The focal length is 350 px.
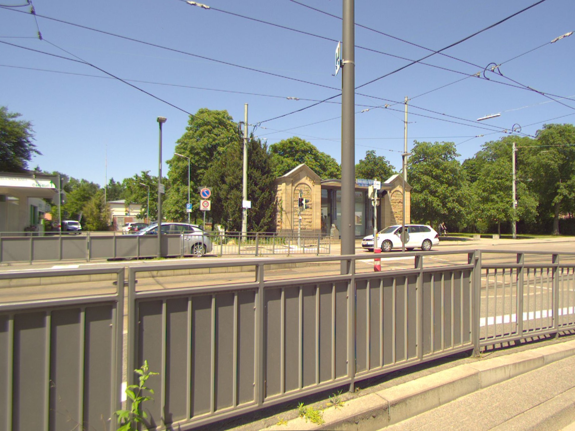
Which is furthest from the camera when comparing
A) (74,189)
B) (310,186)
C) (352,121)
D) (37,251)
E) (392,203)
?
(74,189)

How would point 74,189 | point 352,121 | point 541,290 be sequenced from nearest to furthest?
1. point 352,121
2. point 541,290
3. point 74,189

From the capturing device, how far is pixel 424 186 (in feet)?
105

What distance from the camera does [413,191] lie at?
31.0 meters

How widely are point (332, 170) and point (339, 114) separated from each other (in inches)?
1695

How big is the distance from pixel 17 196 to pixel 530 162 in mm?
51285

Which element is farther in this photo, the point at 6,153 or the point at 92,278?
the point at 6,153

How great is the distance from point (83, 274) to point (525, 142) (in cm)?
5606

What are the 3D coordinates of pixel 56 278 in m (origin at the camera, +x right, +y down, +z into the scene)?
(-5.54, 1.46, 8.86)

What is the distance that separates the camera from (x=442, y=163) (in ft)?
105

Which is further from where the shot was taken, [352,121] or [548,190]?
[548,190]

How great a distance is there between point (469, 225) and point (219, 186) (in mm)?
49632

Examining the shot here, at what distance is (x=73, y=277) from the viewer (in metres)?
9.01

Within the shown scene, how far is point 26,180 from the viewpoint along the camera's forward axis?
59.6ft

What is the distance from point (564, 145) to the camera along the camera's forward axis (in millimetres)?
41776

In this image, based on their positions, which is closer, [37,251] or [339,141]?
[339,141]

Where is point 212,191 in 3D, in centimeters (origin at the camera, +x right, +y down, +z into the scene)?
(-494, -155, 2378)

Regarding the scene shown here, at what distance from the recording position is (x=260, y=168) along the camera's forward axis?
24.9 m

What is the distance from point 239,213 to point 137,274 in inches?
558

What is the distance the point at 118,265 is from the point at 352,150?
8.57 m

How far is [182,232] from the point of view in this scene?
42.6 ft

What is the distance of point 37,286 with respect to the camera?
27.1 ft

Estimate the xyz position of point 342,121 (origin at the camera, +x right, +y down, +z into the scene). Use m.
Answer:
(0.42, -0.68, 2.67)
